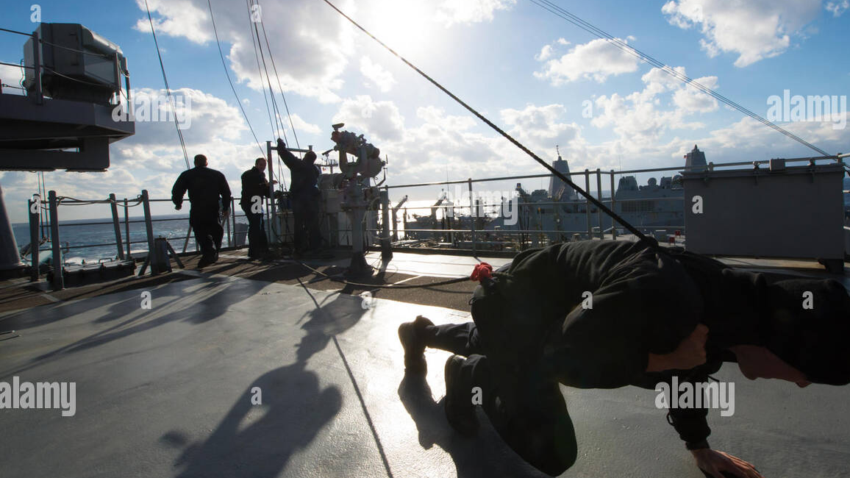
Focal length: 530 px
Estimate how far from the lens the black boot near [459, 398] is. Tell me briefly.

The distance from the camera to the black boot near [459, 398] is 1.58 metres.

